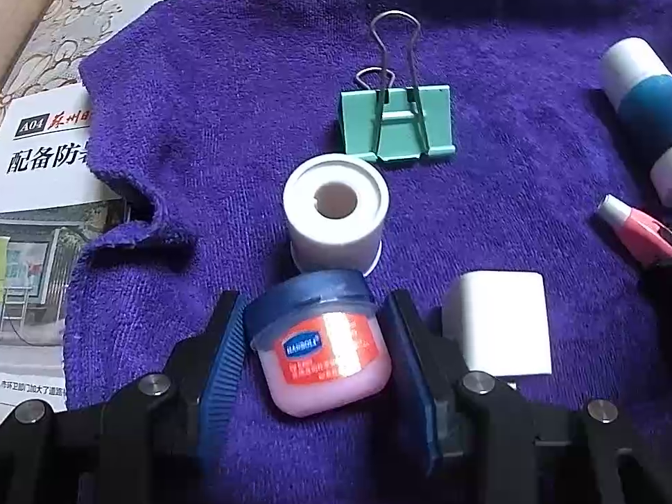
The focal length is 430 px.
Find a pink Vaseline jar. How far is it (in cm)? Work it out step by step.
Pixel: (315, 337)
Opposite edges: (261, 361), (376, 320)
Apparent size = sqrt((376 - 261)^2 + (361 - 320)^2) = 122 px
True size: about 3.2 cm
Distance from the camera = focal length * true size / apparent size = 430 * 3.2 / 122 = 11.3 cm
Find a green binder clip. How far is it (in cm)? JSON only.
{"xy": [389, 125], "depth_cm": 15.0}
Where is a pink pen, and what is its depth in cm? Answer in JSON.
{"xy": [643, 234], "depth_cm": 12.2}
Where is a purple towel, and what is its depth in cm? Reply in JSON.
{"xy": [211, 93], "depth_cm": 16.9}
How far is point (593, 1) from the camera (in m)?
0.190
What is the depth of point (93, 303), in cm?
9.5
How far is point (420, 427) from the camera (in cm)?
7.3
